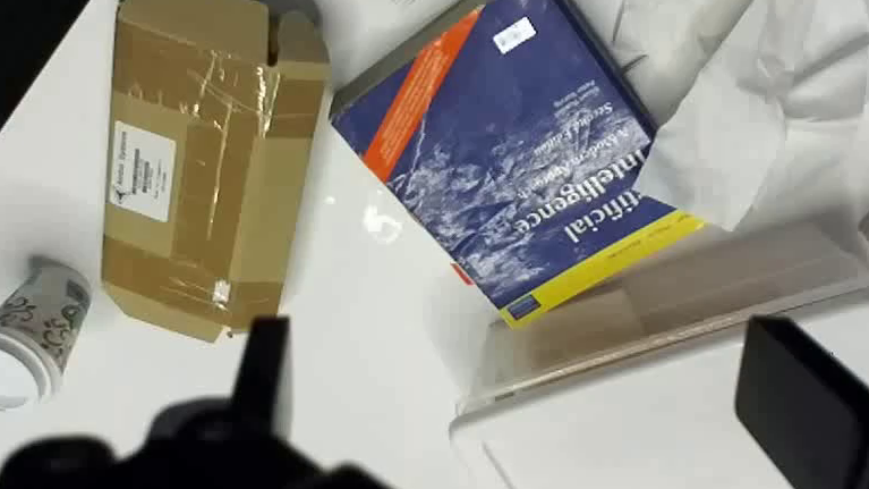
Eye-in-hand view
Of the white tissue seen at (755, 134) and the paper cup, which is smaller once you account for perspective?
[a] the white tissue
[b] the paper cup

b

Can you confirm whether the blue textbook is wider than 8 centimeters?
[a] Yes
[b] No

a

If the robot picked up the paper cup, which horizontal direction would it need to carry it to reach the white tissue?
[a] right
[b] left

a

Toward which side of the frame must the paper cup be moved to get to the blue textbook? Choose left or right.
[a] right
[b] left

a

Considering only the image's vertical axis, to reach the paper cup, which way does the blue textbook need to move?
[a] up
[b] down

b

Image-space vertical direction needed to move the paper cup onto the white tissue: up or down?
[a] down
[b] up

b

